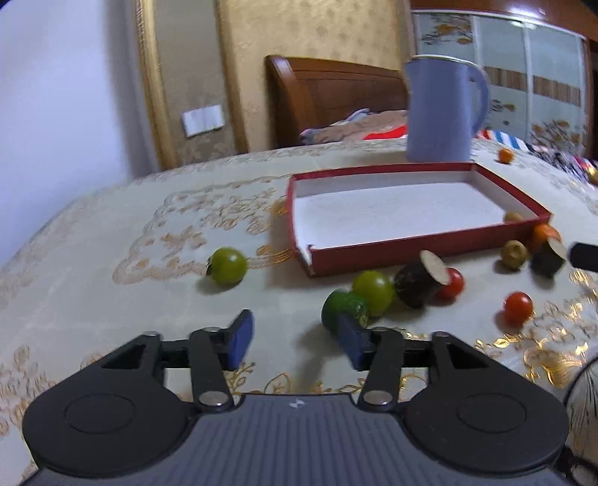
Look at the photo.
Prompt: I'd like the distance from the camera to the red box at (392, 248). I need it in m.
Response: 0.231 meters, roughly.

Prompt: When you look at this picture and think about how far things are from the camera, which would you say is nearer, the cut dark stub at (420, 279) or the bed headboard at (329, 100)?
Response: The cut dark stub is closer to the camera.

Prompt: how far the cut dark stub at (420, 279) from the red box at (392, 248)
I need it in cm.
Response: About 5.3 centimeters apart.

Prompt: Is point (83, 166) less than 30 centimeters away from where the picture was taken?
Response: no

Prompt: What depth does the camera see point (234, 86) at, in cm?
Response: Its depth is about 98.6 centimeters.

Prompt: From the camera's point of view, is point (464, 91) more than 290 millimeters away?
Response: yes

